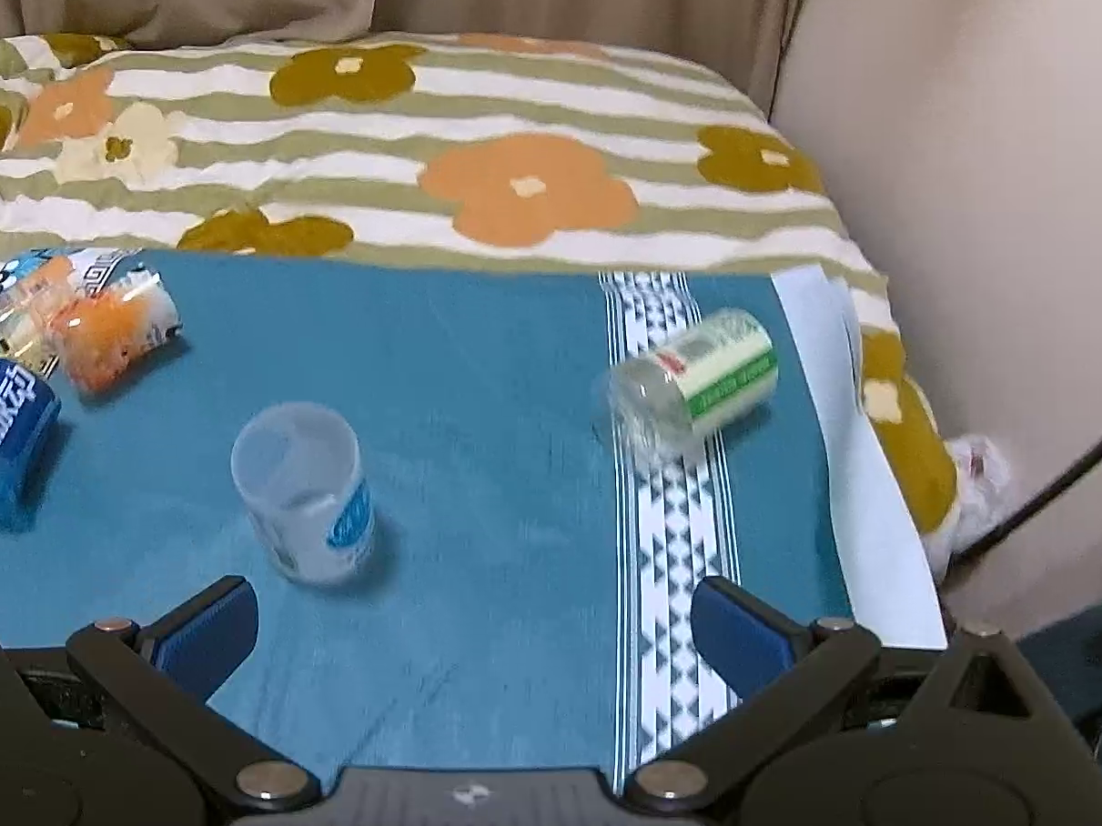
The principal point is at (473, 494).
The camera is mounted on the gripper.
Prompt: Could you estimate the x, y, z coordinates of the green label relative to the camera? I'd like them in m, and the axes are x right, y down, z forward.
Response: (0.164, -0.033, 0.365)

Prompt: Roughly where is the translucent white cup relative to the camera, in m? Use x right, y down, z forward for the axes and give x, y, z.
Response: (-0.078, 0.024, 0.306)

